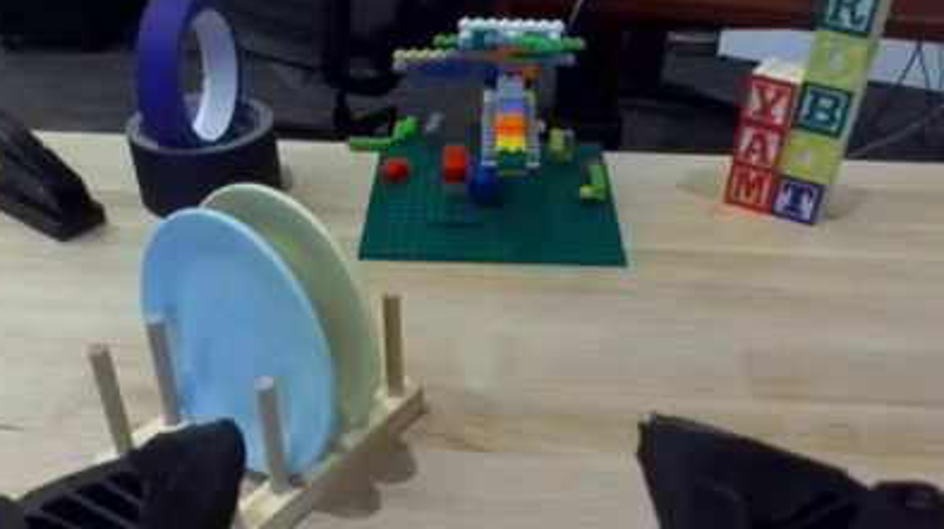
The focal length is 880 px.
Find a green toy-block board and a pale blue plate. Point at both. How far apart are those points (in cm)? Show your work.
Green toy-block board: pixel (540, 226), depth ≈ 54.9 cm
Pale blue plate: pixel (216, 281), depth ≈ 34.1 cm
Offset across the image ≈ 16.1 cm
Depth offset = 54.9 − 34.1 = 20.8 cm
Distance = √(offset across the image² + depth offset²) = √(16.1² + 20.8²) = 26.3 cm
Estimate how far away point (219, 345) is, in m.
0.359
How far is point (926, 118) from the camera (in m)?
2.571
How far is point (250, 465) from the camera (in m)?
0.377
